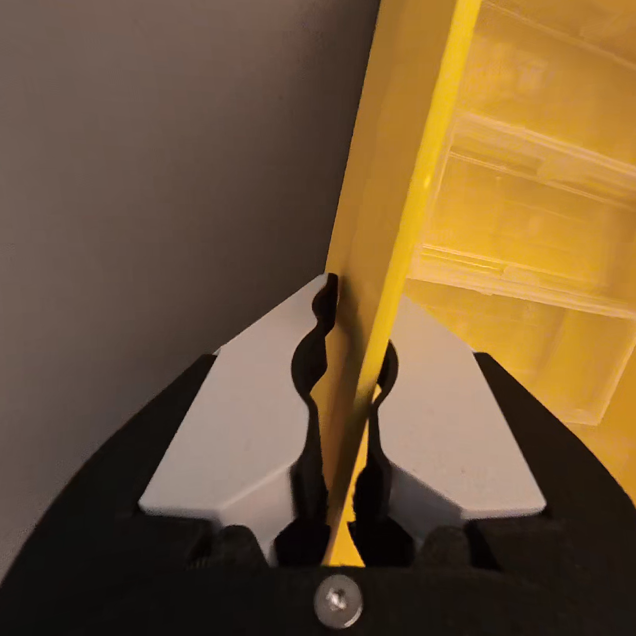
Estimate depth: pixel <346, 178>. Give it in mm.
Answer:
Approx. 157 mm
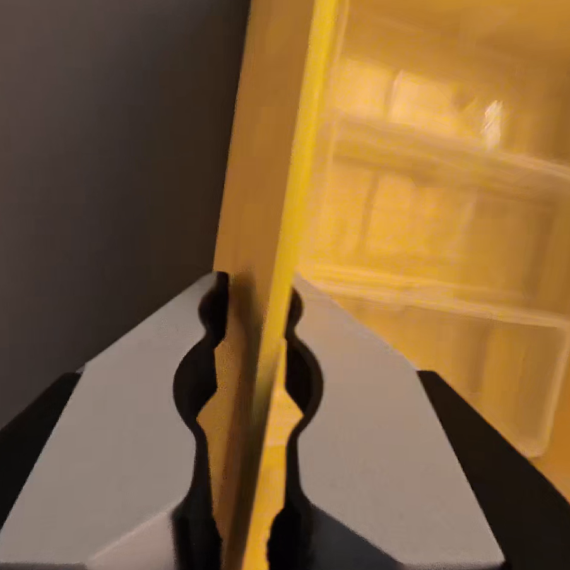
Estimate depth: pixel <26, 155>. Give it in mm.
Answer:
Approx. 174 mm
